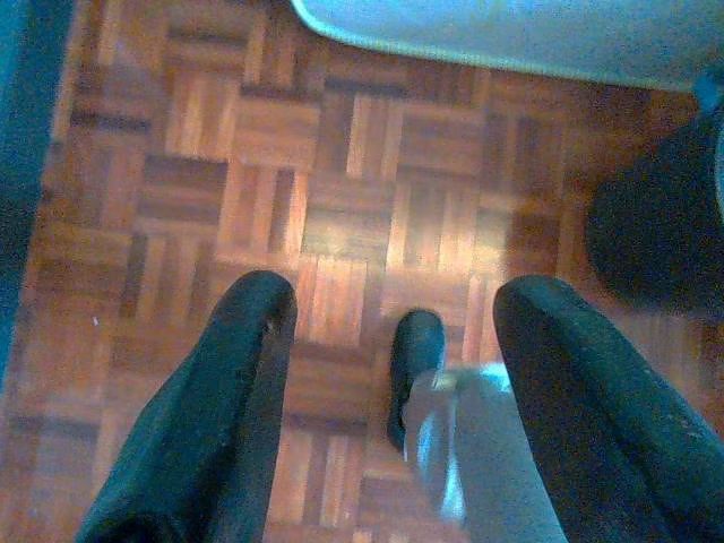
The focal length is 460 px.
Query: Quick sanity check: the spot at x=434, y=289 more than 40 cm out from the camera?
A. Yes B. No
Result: A
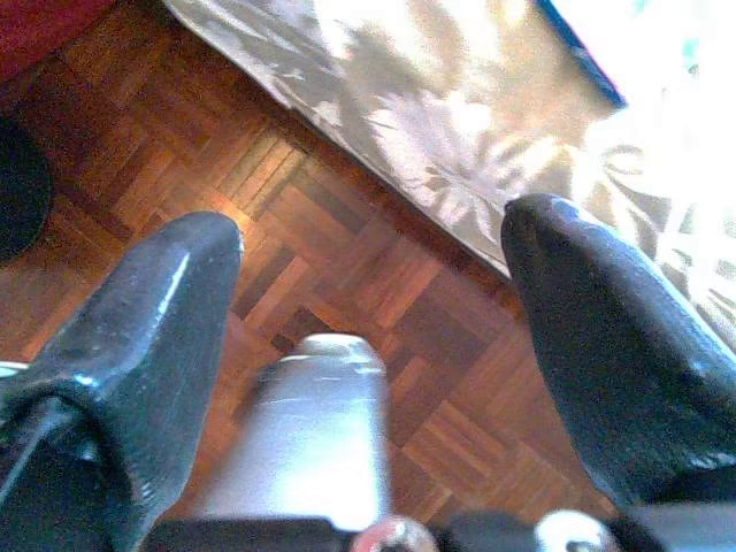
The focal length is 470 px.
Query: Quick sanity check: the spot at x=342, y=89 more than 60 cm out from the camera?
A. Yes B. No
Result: B
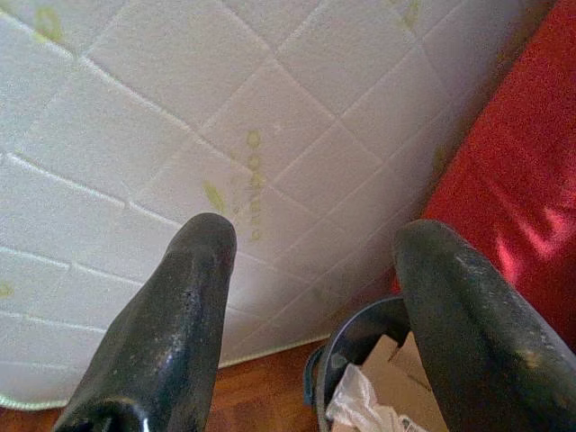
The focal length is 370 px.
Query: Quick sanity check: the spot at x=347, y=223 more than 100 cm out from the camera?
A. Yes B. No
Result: B
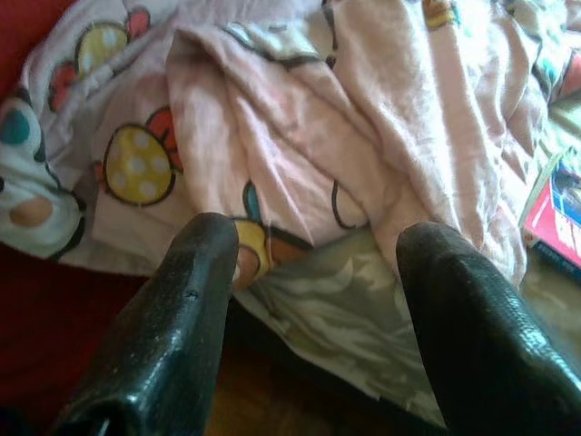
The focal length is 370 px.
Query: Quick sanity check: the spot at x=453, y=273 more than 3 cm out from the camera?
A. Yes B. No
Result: A
